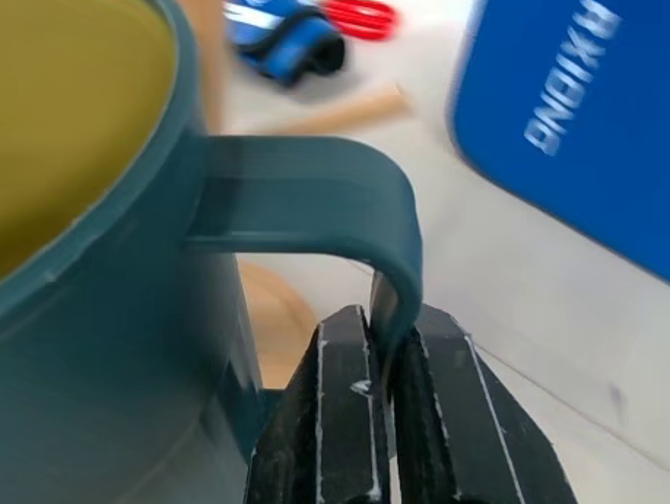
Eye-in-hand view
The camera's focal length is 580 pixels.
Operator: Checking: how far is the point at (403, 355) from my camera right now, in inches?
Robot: 3.1 in
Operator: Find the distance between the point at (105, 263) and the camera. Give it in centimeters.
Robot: 5.6 cm
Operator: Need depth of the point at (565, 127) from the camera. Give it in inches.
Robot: 10.9 in
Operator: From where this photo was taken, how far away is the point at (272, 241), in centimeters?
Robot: 6.8 cm
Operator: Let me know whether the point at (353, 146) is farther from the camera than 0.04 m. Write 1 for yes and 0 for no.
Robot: 1
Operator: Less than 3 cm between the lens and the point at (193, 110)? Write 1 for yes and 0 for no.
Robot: 0
